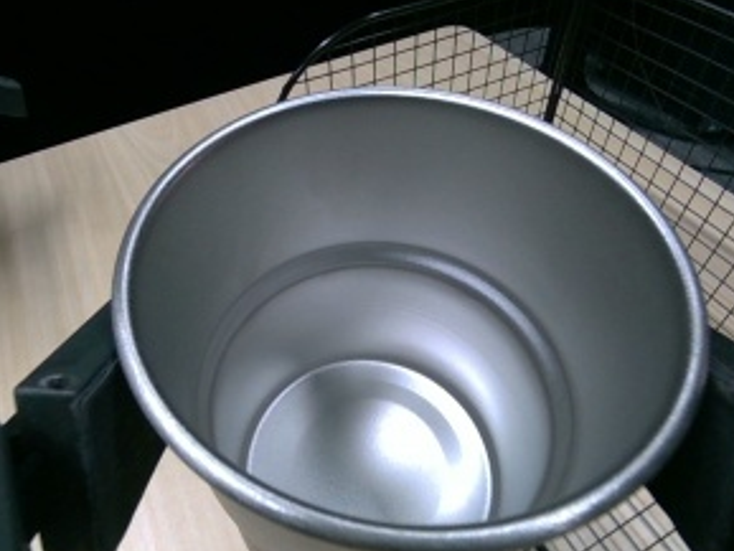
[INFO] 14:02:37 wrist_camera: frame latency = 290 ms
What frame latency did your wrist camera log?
290 ms.
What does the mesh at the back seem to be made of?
Black metal wire.
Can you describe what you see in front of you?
I'm looking down into an open, round container with a shiny grey inside, and dark gripper parts are on either side of it. Beneath it is a light surface with a wood grain. Behind it there is a black wire mesh, and the far background is very dark.
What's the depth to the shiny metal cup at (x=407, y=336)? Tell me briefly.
118 mm, roughly.
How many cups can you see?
I can see one cup.
